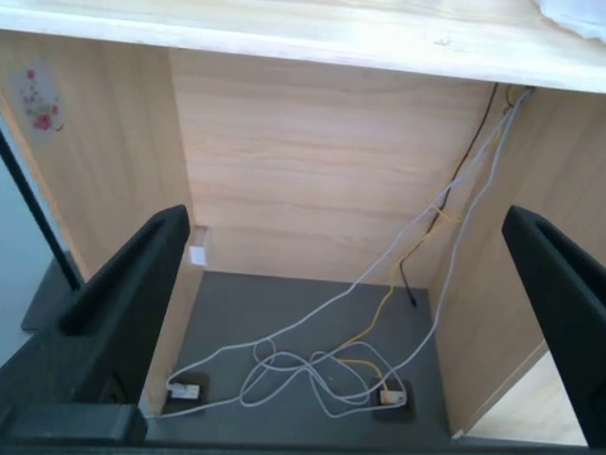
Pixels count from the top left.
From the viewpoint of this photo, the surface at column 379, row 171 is 42.7 in away.
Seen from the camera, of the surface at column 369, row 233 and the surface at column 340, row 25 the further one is the surface at column 369, row 233.
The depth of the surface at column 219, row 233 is 50.6 in.
